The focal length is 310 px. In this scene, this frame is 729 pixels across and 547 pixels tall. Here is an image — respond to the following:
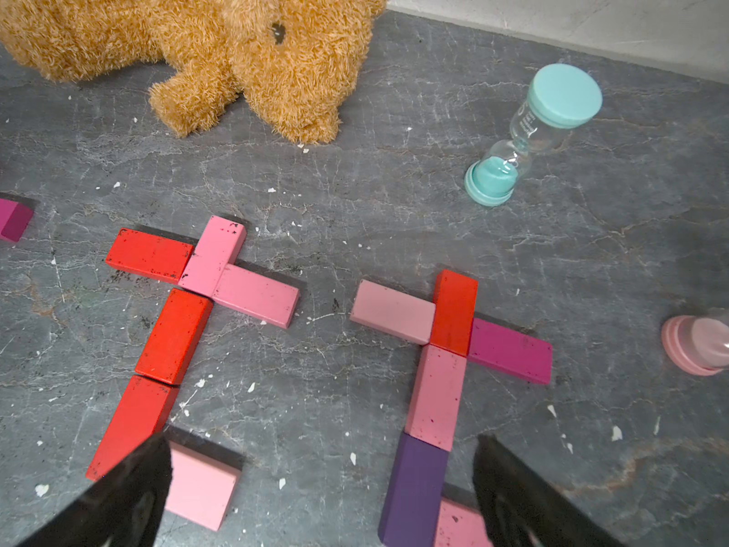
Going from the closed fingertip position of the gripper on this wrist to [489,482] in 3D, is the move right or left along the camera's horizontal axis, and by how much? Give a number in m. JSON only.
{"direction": "right", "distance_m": 0.046}

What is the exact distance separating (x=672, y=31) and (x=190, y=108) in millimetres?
534

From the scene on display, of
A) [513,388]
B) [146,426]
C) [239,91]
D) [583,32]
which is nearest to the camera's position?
[146,426]

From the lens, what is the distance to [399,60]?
13.53 inches

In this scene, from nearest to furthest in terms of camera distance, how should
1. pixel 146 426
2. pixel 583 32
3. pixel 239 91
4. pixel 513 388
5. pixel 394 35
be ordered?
pixel 146 426 → pixel 513 388 → pixel 239 91 → pixel 394 35 → pixel 583 32

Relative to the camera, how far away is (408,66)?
0.34 metres

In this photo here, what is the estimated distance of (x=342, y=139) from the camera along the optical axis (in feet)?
0.98

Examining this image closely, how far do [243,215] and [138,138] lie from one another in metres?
0.13

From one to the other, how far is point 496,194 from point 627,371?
6.45 inches

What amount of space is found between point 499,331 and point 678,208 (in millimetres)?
233

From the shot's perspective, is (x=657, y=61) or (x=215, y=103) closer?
(x=215, y=103)

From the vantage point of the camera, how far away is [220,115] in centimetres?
28.2

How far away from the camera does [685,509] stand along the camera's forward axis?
24.1 cm

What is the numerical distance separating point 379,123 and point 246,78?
131 mm

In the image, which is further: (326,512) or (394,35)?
(394,35)

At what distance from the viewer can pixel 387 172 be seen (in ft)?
0.96

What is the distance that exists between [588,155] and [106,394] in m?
0.47

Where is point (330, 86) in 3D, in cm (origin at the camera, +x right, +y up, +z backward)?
(-3.0, 14.3, -25.0)

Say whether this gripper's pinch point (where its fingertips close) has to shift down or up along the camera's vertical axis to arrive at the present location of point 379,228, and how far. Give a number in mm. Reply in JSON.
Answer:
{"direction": "up", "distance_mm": 88}

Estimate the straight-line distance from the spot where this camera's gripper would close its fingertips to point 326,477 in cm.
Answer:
13.8

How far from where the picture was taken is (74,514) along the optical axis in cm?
5.6

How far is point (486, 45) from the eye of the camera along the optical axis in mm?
369

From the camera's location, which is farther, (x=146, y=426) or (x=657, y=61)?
(x=657, y=61)

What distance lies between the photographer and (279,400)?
21.6 centimetres

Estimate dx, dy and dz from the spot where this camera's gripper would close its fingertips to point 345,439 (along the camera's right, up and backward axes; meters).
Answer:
(-0.003, -0.058, -0.122)

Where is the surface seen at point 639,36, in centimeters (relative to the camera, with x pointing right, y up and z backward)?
(31.8, 25.9, -40.5)

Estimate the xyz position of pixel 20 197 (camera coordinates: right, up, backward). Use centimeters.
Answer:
(-29.8, 6.2, -22.9)
